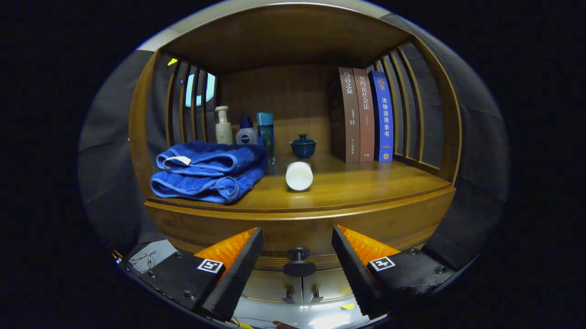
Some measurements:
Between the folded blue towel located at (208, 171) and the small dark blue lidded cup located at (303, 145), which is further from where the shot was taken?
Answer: small dark blue lidded cup
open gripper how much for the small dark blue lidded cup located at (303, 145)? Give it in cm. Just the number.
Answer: 6.2
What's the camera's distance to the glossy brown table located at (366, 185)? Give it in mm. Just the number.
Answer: 190
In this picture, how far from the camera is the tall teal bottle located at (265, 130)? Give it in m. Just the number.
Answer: 0.330
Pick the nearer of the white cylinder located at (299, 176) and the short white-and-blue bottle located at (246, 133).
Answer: white cylinder
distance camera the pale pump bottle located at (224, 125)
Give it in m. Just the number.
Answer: 0.334
